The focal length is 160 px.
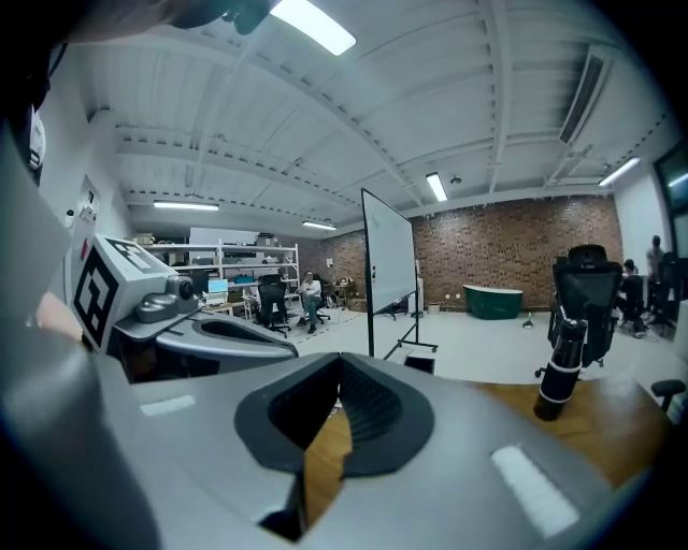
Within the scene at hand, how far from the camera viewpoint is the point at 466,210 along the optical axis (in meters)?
3.176

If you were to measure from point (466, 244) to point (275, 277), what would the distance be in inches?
164.12

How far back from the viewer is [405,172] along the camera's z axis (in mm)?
2683

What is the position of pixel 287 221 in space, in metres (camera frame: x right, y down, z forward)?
(-1.701, -1.559, 4.692)

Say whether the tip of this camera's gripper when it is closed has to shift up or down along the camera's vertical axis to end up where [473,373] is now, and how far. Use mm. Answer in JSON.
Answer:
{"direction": "down", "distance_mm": 1002}

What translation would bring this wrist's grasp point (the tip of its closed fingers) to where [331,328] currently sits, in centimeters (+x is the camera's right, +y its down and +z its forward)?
(-23.4, 108.8, 312.8)

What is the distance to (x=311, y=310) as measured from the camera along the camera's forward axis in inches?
124.60

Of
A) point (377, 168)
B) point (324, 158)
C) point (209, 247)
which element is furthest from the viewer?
point (209, 247)

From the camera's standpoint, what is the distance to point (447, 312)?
3476 millimetres

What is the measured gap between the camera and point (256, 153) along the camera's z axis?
185.8 cm

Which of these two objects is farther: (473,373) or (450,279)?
(450,279)

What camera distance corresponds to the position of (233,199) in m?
3.043

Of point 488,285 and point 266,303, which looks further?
point 488,285

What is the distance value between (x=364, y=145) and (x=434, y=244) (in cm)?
295.6

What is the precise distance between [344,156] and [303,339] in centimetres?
310.2

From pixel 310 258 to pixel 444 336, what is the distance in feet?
16.834

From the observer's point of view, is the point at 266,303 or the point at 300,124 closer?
the point at 300,124

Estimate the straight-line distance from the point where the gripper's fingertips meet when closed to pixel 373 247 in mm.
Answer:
1058

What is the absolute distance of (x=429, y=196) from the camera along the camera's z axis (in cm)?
360.8

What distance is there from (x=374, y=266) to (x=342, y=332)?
2211 millimetres

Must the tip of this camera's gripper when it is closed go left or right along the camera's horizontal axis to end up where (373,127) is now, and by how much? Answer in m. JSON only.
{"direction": "right", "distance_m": 0.389}

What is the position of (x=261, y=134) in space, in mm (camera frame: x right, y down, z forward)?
(-1024, -1737, 1547)

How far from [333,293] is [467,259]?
399.2 cm

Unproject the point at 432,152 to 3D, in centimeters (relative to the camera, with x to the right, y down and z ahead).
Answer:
(142.4, -193.0, 204.5)

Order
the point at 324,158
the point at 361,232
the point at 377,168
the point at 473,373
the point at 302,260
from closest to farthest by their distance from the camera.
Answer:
the point at 473,373 → the point at 324,158 → the point at 377,168 → the point at 361,232 → the point at 302,260

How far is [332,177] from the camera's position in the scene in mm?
2817

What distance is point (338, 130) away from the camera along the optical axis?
166.9 centimetres
